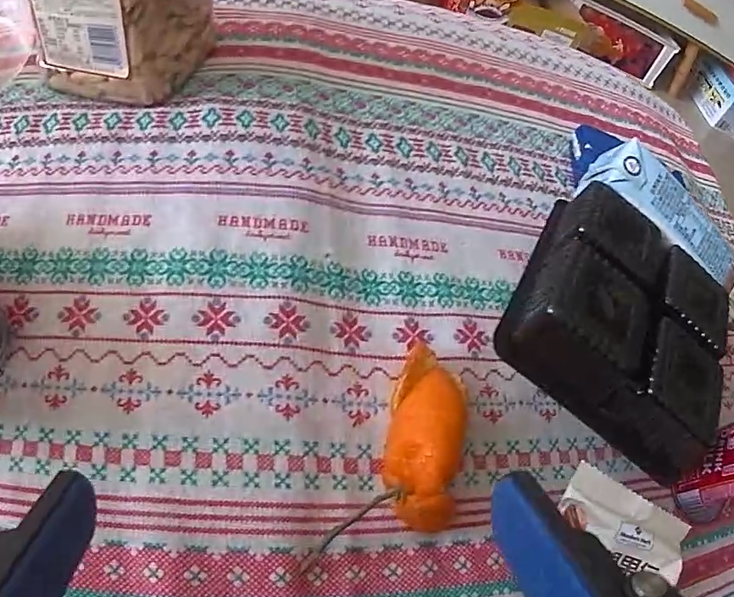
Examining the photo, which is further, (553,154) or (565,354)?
(553,154)

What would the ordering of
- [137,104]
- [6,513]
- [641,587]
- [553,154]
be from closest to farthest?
[641,587]
[6,513]
[137,104]
[553,154]

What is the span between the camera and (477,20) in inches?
15.27

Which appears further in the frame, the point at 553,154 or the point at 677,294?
the point at 553,154

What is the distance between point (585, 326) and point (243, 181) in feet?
0.53

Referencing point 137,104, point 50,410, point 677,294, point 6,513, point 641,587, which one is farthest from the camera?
point 137,104

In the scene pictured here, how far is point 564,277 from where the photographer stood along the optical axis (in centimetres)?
19.1

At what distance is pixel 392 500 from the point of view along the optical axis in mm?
185

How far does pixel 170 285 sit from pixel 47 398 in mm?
67

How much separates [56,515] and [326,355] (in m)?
0.13

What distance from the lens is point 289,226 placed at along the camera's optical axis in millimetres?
228

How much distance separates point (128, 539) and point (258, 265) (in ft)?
0.40

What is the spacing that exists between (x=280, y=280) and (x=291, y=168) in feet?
0.21

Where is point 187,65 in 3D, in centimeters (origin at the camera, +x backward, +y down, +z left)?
(-25.8, -13.2, 9.5)

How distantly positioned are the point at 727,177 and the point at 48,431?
1.43m

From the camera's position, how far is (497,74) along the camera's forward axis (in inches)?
13.71

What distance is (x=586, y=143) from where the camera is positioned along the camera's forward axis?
0.30 m

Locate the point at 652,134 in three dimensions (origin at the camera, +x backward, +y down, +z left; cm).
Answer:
(-37.6, -13.8, -24.2)

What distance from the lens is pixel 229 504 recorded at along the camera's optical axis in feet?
0.54

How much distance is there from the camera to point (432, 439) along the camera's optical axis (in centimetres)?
17.1

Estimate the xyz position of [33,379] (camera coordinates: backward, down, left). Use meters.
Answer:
(-0.167, 0.029, 0.125)

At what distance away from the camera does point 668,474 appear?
189 millimetres

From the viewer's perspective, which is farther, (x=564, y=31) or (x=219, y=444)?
(x=564, y=31)
